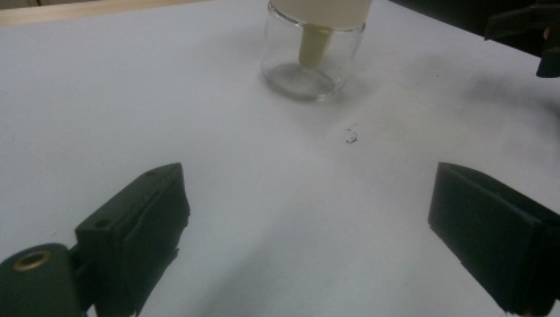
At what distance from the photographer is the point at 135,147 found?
191 mm

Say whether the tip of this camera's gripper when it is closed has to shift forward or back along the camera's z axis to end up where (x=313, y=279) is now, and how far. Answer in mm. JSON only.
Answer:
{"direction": "forward", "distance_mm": 34}

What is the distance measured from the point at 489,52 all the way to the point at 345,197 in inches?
16.89

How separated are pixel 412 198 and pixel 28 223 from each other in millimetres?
227

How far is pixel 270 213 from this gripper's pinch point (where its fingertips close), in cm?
6.7

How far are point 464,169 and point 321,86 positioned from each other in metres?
0.19

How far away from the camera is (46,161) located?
17.1cm

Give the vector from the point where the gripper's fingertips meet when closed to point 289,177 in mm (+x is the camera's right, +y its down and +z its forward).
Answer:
(-3, 7, 82)

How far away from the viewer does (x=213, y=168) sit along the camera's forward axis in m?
0.19

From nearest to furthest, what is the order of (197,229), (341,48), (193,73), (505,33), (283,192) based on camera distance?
(197,229) → (283,192) → (341,48) → (193,73) → (505,33)

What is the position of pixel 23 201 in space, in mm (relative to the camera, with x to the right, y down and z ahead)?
(-136, 23, 151)

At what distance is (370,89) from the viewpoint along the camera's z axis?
30.0cm

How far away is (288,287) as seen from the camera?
0.14m

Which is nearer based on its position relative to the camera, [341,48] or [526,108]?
[341,48]

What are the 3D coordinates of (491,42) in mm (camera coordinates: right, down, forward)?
(364, -197, 484)

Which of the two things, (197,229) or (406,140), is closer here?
(197,229)

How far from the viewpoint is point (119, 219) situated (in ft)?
0.20

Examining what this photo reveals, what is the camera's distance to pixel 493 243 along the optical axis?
0.228 ft

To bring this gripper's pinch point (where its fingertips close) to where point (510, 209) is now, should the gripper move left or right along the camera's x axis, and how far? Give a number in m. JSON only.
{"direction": "right", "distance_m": 0.043}

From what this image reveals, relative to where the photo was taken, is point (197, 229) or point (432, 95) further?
point (432, 95)

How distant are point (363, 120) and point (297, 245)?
14.3 centimetres

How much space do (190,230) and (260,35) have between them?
0.28 metres

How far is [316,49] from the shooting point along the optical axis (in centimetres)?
22.7

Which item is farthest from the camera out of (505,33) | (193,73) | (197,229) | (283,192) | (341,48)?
(505,33)

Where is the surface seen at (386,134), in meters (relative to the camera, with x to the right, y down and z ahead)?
(0.093, -0.021, 0.248)

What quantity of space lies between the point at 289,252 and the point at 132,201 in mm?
104

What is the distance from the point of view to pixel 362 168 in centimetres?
21.3
